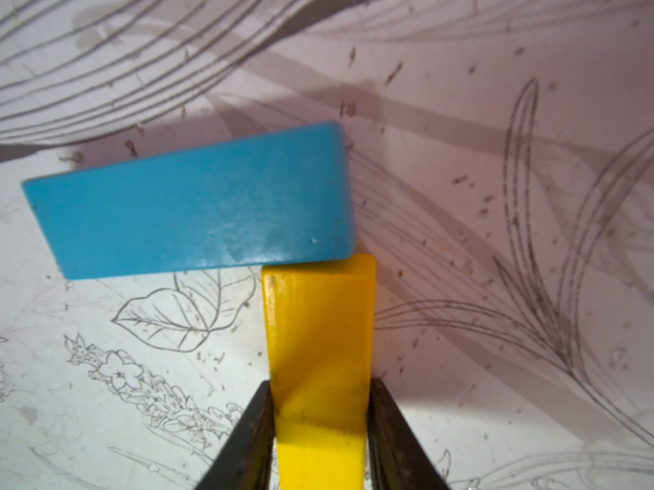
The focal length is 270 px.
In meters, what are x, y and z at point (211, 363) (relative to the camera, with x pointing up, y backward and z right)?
(-0.043, -0.107, -0.045)

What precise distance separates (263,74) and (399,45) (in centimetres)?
3.5

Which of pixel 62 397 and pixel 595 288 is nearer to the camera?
pixel 595 288

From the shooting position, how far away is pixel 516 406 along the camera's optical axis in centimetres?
9.3

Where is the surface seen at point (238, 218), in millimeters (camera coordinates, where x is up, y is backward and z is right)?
(6, -69, -22)

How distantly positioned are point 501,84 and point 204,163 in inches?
2.88

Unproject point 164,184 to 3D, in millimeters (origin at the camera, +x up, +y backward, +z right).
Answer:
(14, -69, -42)

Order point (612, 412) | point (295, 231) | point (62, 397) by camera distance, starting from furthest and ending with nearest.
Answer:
point (62, 397) → point (612, 412) → point (295, 231)

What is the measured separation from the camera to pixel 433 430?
0.333 ft

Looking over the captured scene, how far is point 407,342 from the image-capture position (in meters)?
0.092

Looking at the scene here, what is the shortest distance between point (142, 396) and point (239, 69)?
0.129 m

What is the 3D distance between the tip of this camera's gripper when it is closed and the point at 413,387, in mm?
31

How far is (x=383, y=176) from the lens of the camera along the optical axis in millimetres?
76

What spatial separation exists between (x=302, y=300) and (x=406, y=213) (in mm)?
37

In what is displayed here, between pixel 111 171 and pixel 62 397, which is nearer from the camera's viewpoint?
pixel 111 171

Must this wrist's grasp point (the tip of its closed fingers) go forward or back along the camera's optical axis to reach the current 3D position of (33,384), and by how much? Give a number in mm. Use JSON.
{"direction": "forward", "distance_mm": 33}

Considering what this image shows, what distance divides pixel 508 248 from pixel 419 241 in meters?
0.024

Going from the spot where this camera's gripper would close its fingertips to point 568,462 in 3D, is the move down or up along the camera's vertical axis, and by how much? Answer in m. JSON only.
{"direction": "down", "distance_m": 0.020}

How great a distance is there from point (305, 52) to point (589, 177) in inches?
3.02

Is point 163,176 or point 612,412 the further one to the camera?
point 612,412

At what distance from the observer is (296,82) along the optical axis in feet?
0.236

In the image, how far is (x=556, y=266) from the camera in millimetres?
77

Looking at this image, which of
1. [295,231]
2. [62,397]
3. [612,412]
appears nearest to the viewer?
[295,231]

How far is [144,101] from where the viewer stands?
0.079m

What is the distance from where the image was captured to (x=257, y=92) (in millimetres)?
74

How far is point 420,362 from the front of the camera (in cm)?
9.3

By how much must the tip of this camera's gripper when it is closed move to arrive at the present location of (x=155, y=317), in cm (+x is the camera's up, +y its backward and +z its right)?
(2.4, -0.8, -6.4)
